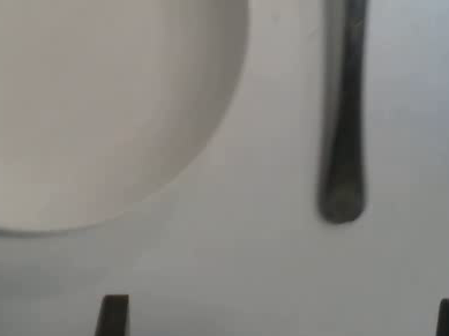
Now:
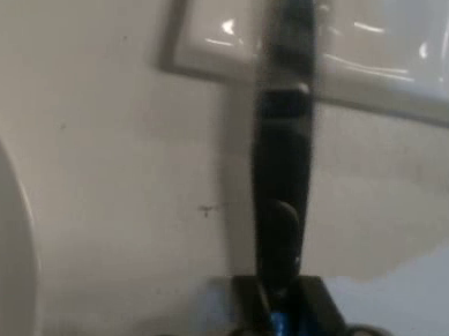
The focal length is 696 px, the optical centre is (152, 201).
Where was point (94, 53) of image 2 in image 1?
out of view
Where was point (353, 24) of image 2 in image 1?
out of view
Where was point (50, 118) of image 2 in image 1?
out of view
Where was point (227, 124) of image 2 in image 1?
out of view
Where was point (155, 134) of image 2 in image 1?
out of view
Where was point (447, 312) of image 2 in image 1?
out of view
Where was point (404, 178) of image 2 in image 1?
out of view
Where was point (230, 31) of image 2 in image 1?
out of view
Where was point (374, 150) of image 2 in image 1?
out of view
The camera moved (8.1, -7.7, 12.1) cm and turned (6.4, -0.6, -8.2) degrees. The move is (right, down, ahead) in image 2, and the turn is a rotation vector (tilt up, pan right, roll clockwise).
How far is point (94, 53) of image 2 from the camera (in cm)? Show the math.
Match in image 1: out of view, so can't triangulate
Estimated depth ≈ 21.5 cm
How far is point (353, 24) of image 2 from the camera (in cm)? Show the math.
Match in image 1: out of view, so can't triangulate
Estimated depth ≈ 20.4 cm
